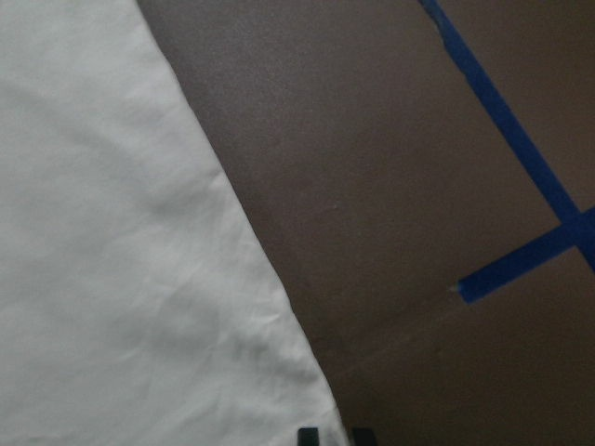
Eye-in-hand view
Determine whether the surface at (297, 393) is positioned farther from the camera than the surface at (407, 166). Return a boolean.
false

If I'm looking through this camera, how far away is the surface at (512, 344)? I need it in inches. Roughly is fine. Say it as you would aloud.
seven inches

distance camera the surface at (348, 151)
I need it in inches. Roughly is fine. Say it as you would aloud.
seven inches

